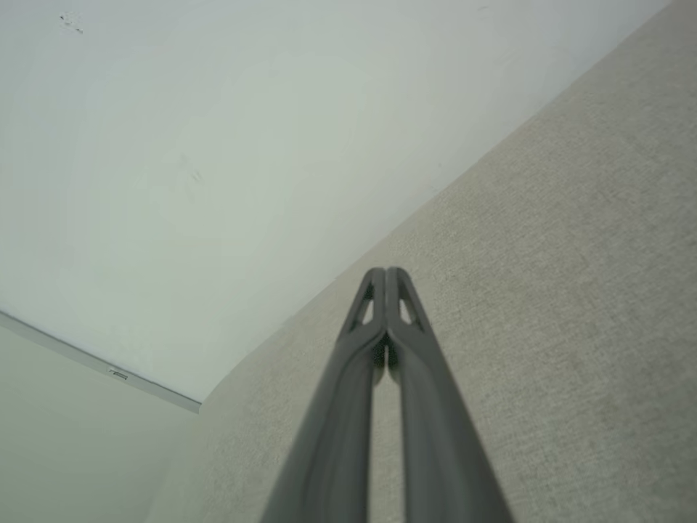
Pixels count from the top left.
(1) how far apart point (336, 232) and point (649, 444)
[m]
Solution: 0.572 m
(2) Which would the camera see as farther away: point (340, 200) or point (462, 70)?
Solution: point (340, 200)
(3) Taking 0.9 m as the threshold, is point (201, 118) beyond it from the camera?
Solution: no
